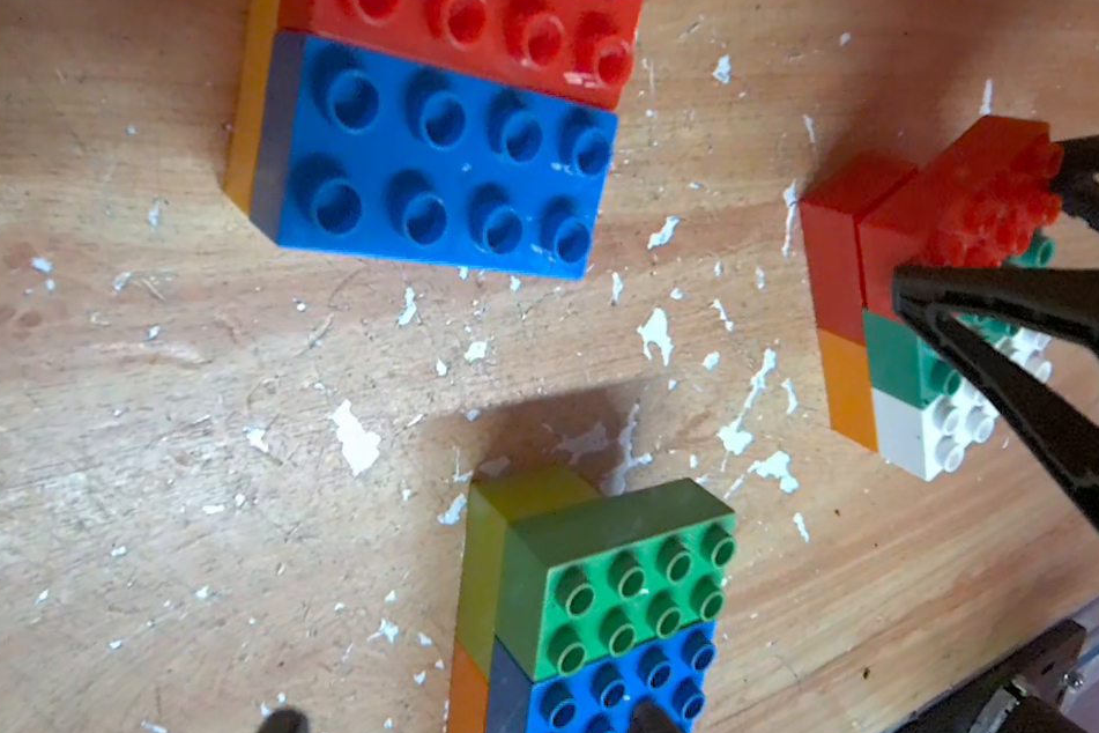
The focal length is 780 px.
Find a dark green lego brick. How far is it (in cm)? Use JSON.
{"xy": [611, 569], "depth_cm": 19.4}
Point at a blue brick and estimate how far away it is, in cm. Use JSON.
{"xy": [420, 164], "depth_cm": 13.4}
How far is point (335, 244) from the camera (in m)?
0.130
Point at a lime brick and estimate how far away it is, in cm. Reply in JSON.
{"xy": [504, 501], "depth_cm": 20.9}
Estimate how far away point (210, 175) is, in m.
0.156
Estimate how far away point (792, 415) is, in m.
0.280
